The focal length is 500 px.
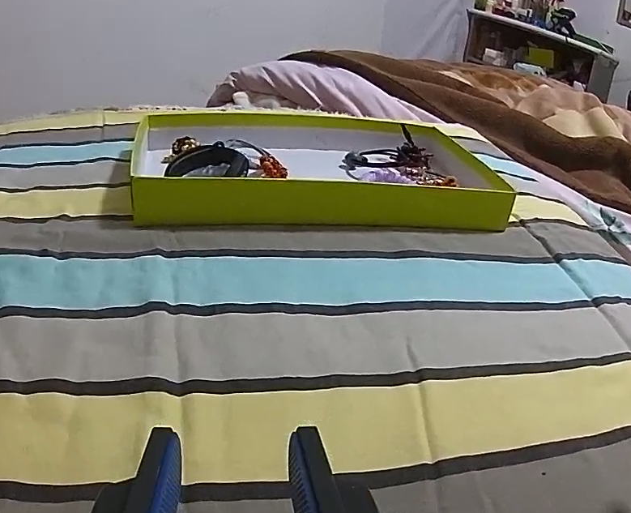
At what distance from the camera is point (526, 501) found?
169mm

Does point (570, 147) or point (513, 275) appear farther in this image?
point (570, 147)

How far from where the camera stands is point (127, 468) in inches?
6.20

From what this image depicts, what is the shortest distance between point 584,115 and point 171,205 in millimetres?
886

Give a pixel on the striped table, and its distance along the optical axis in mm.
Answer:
[213, 330], 231 mm

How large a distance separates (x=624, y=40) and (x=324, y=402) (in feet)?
9.255

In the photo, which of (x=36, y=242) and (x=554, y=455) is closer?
(x=554, y=455)

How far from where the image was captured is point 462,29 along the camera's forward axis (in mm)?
2328

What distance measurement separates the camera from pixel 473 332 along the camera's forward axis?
260 millimetres

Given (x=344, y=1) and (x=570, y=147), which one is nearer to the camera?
(x=570, y=147)

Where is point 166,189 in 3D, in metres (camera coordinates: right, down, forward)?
(-0.089, -0.042, 0.292)

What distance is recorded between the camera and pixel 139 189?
28.9cm

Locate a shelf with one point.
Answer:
(537, 38)

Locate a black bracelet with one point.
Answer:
[204,160]

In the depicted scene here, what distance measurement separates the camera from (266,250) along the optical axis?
0.298 m

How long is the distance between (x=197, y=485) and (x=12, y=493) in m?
0.068

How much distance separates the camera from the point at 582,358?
25.6cm

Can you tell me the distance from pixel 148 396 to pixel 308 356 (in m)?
0.075

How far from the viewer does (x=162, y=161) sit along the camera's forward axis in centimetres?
39.6

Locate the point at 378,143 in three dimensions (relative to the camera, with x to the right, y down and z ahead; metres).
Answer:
(0.063, -0.110, 0.474)

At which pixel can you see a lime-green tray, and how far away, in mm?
(318, 210), 325 mm
